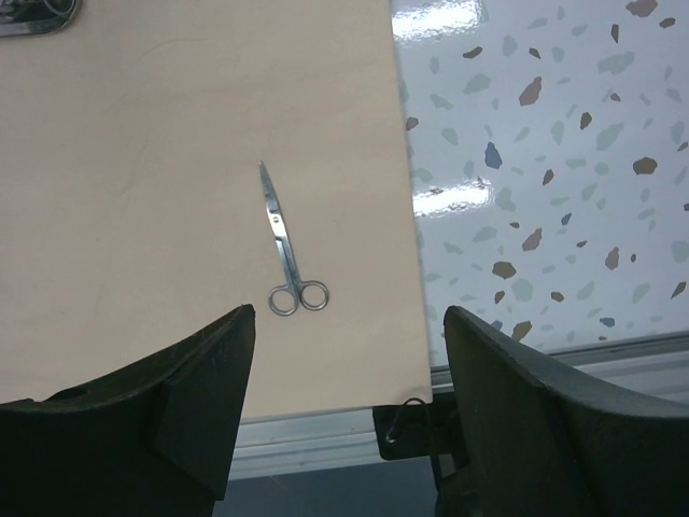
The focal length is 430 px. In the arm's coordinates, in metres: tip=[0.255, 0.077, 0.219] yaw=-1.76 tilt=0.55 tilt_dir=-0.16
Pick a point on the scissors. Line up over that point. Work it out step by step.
Scissors: at (295, 285)
Going straight down, the gripper lands at: (356, 204)
Offset right in the picture ≈ -0.053 m
Offset up in the picture ≈ -0.073 m
Picture right, in the arm's axes = (cos(yaw), sin(yaw)) = (cos(-1.76), sin(-1.76)) = (-0.188, -0.982)
Picture up, in the arm's axes = (-sin(yaw), cos(yaw)) = (0.982, -0.188)
Move = offset right × picture right + offset up × picture up = -0.053 × (-0.188, -0.982) + (-0.073) × (0.982, -0.188) = (-0.062, 0.066) m
Target = tip + move = (0.255, 0.077) + (-0.062, 0.066) = (0.193, 0.143) m
Distance to move = √((-0.062)² + 0.066²) = 0.091 m
Lined up already (within 0.02 m)? 0.091 ≥ 0.02, so no
